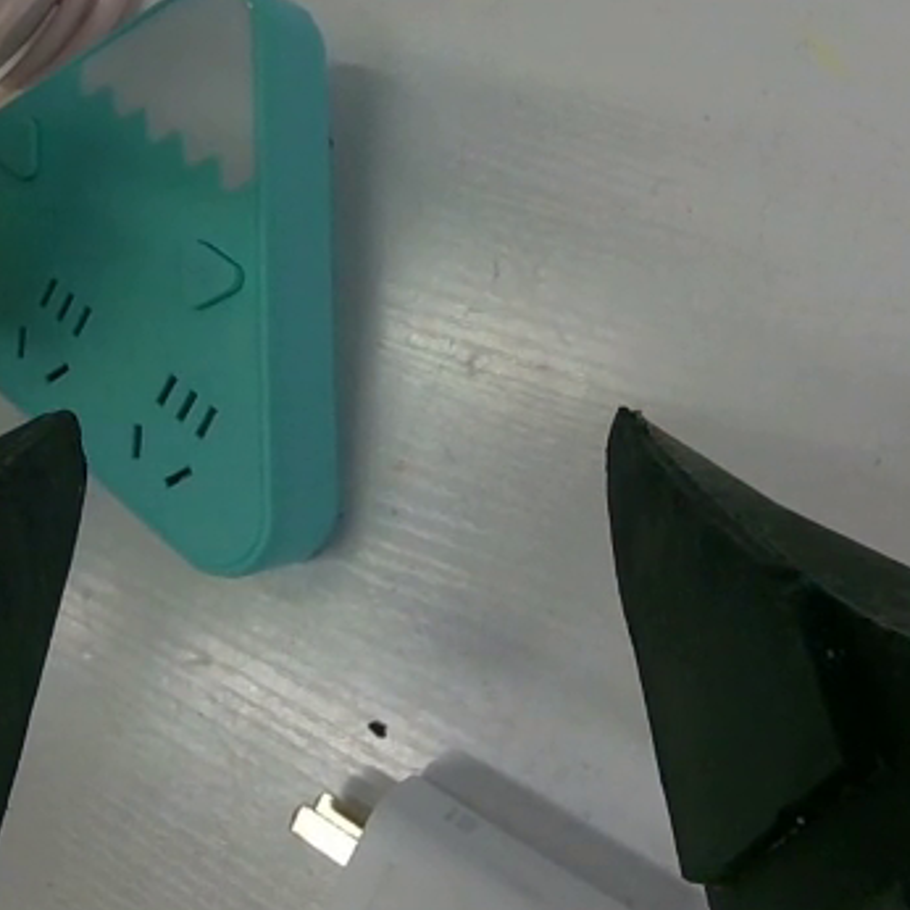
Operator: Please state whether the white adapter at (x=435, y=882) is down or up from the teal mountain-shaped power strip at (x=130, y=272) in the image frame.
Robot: down
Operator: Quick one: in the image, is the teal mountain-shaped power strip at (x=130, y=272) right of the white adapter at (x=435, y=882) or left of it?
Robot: left
